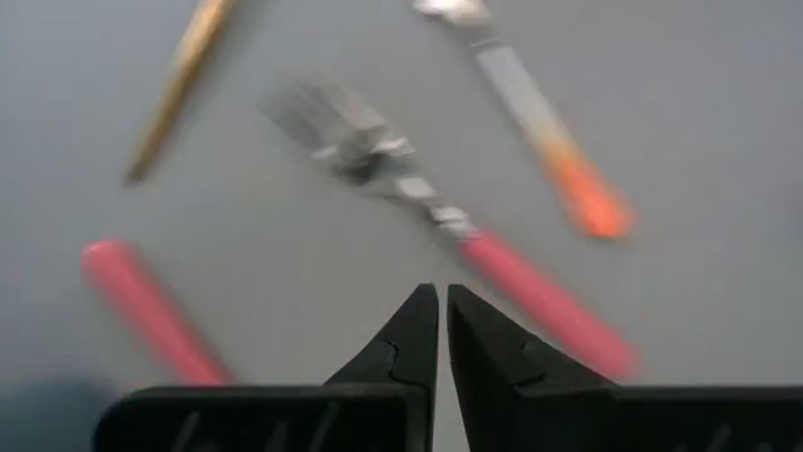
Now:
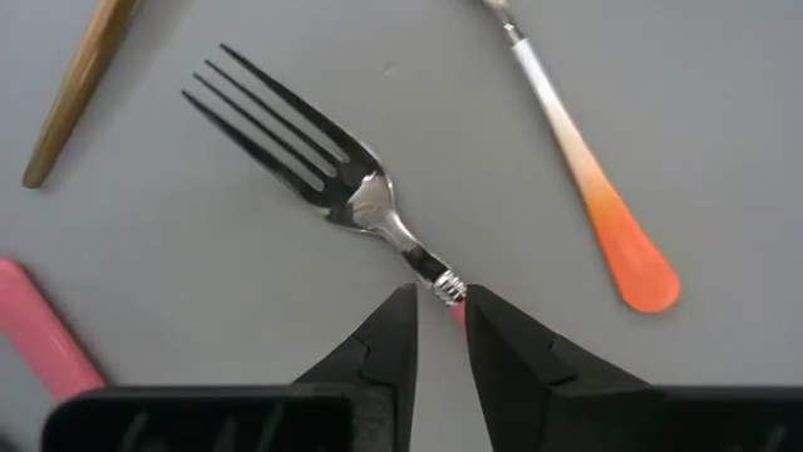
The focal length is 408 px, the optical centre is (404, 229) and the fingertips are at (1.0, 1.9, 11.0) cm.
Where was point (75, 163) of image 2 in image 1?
[168, 159]
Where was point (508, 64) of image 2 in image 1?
[477, 72]
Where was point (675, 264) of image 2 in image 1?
[624, 201]
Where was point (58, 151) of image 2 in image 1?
[156, 149]
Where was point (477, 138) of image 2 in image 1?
[464, 122]
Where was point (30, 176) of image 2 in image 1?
[133, 171]
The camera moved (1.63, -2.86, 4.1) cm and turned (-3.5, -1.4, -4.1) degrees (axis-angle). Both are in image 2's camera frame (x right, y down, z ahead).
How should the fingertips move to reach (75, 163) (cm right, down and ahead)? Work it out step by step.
Match in image 1: (168, 159)
Lens distortion: small
Without the rotation = (168, 159) rotated by (3.5, 1.4, 4.1) degrees = (184, 118)
Parallax in x = 184 - 75 = 109 px
Pixels from centre = 184 - 404 = -220 px
Depth = (focal length × move right - pixels from centre × move ahead) / parallax = (408 × 1.63 - (-220) × 4.1) / 109 = (665.04 - (-902)) / 109 = 1567.04 / 109 = 14.4 cm
Right of the camera ≈ -11.8 cm
Down from the camera ≈ -2.4 cm
From the fingertips = (right, down, depth) - fingertips = (-11.8, -2.4, 14.4) - (1.0, 1.9, 11.0) = (-12.8, -4.3, 3.4) cm
Would the fingertips close on that exact spot? no
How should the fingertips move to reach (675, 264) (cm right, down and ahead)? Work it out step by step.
Match in image 1: (624, 201)
Lens distortion: small
Without the rotation = (624, 201) rotated by (3.5, 1.4, 4.1) degrees = (641, 192)
Parallax in y = 192 - 264 = -72 px
Pixels from centre = 192 - 229 = -37 px
Depth = (focal length × move down - pixels from centre × move ahead) / parallax = (408 × (-2.86) - (-37) × 4.1) / (-72) = (-1166.88 - (-151.7)) / (-72) = -1015.18 / (-72) = 14.1 cm
Right of the camera = (x - centre x) × depth / focal length = (675 - 404) × 14.1 / 408 = 9.4 cm
Down from the camera = (y - centre y) × depth / focal length = (264 - 229) × 14.1 / 408 = 1.2 cm
From the fingertips = (right, down, depth) - fingertips = (9.4, 1.2, 14.1) - (1.0, 1.9, 11.0) = (8.4, -0.7, 3.1) cm
Would the fingertips close on that exact spot? no
